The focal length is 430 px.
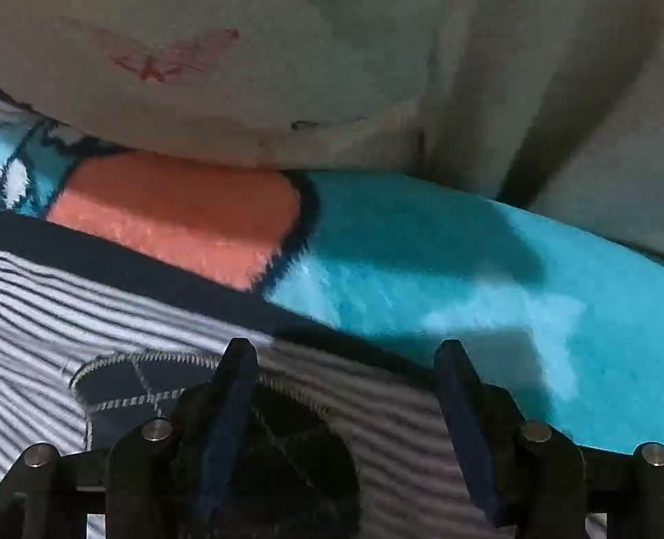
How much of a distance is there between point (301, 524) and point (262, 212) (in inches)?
4.58

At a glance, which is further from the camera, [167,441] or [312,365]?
[312,365]

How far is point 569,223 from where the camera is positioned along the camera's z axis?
15.0 centimetres

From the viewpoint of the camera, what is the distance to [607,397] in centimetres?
12.4

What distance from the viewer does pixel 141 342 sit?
0.150 m

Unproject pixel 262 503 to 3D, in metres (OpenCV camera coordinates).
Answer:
(-0.023, 0.076, 0.122)

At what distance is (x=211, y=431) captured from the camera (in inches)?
3.15

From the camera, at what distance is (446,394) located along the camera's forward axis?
10.2 centimetres

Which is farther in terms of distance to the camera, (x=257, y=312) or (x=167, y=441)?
(x=257, y=312)

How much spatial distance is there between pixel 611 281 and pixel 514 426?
99 mm

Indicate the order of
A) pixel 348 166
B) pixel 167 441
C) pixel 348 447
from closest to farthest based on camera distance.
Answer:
1. pixel 167 441
2. pixel 348 447
3. pixel 348 166

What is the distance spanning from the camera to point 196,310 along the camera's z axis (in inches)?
6.06

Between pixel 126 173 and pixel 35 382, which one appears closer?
pixel 35 382

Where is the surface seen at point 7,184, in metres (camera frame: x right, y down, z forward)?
(-0.198, -0.046, 0.199)

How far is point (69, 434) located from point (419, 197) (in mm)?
168

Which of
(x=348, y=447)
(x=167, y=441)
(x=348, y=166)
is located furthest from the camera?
(x=348, y=166)

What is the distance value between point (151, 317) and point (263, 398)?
0.179ft

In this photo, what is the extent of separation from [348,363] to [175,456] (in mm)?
77

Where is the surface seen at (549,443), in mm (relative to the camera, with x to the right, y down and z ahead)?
(41, 35, 70)

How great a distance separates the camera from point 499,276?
0.147 m

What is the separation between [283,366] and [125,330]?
0.215 feet

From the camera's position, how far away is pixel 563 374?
13.0cm

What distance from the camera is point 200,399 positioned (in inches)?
3.53
